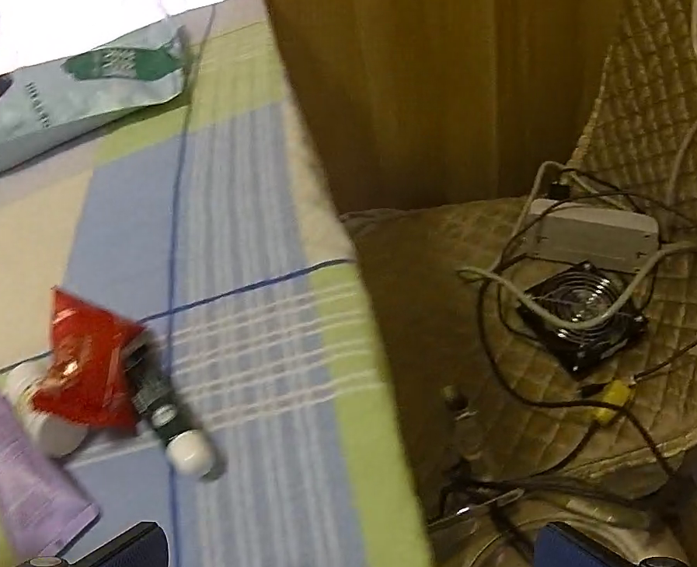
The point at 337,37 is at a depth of 26.4 in.
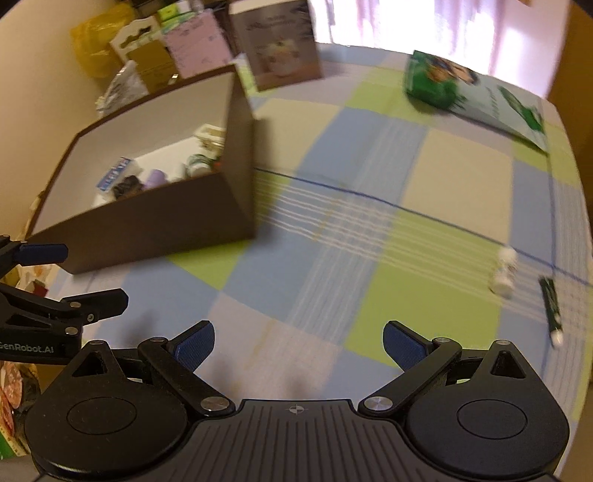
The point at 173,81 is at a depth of 39.5 in.
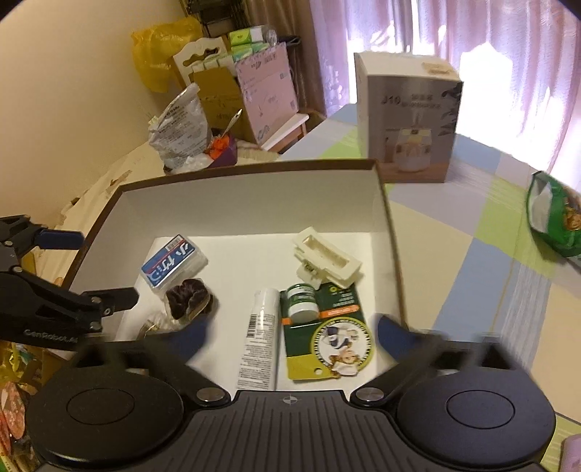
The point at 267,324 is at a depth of 10.7 in.
